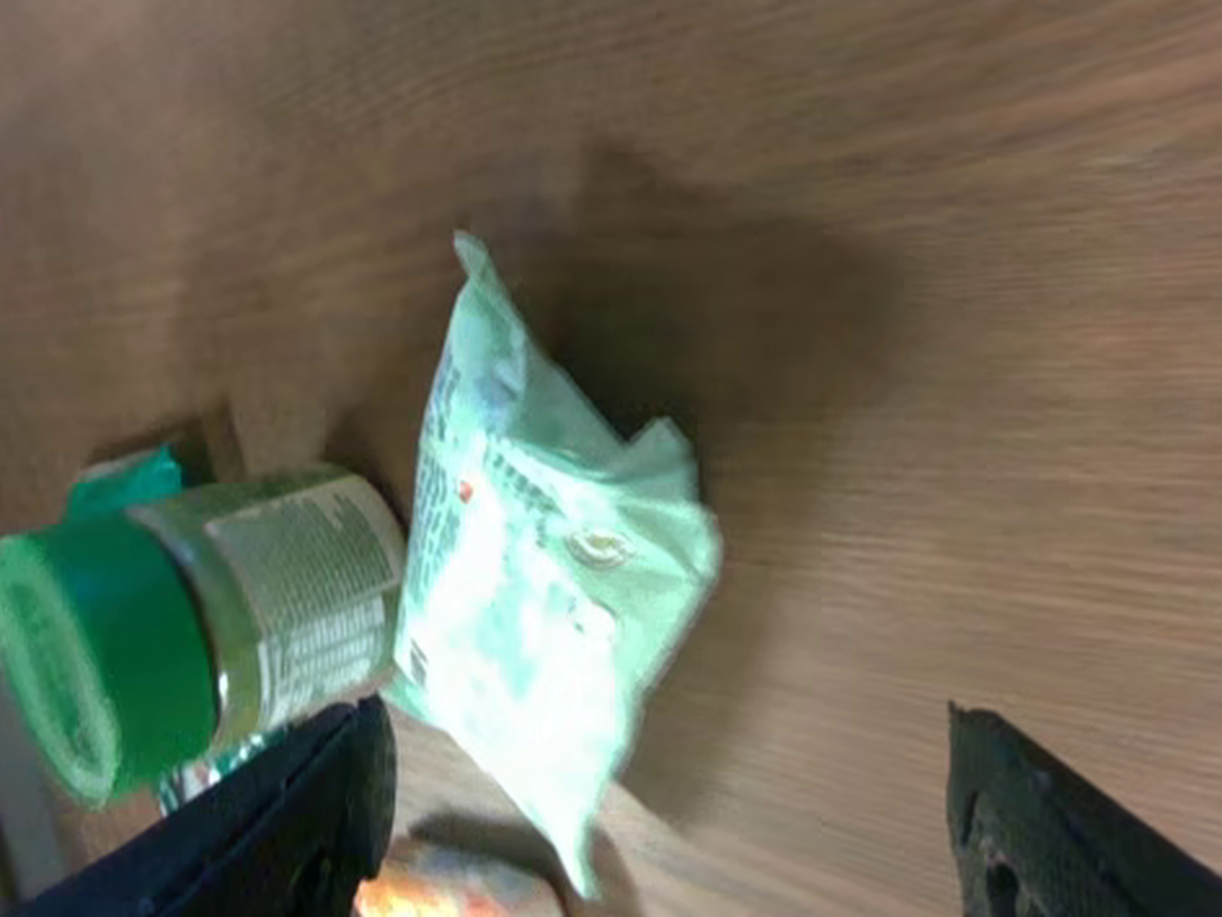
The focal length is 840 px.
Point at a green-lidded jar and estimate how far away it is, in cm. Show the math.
Pixel: (195, 610)
Endpoints: (162, 501), (254, 731)
Size in the image = √((254 - 162)² + (731 - 501)²) = 248 px
Actual size ≈ 6.1 cm
Distance = focal length · actual size / size in the image = 840 · 6.1 / 248 = 20.7 cm
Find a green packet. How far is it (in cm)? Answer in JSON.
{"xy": [561, 530], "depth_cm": 15.0}
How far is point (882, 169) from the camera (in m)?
0.14
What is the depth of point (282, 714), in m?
0.21
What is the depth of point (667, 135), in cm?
16.3
